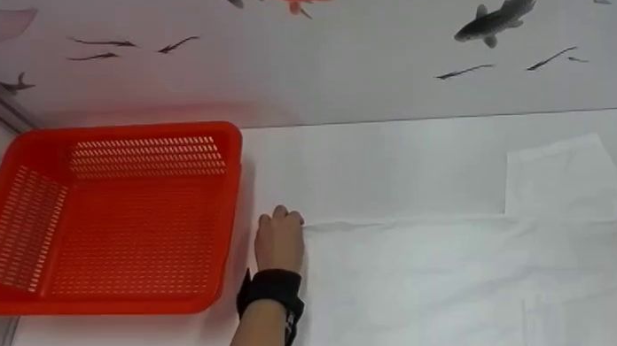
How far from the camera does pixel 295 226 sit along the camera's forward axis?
0.601 meters

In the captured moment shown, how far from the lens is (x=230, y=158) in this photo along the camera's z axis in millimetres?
657

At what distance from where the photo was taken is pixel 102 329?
2.265 feet

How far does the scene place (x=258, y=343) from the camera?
438mm

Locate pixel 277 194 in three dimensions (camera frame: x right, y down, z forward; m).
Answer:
(-0.045, 0.034, 0.723)

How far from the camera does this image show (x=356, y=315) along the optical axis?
0.613 metres

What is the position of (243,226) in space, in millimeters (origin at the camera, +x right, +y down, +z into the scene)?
(-95, 80, 705)

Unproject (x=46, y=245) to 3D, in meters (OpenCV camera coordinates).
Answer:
(-0.390, 0.110, 0.751)

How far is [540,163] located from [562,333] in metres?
0.242

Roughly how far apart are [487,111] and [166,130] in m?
0.461

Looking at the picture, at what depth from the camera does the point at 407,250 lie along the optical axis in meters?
0.637

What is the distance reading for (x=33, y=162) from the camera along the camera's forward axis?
0.739m

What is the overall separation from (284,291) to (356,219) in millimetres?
189

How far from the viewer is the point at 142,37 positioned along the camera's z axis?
2.152 feet

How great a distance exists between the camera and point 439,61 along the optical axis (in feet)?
2.095
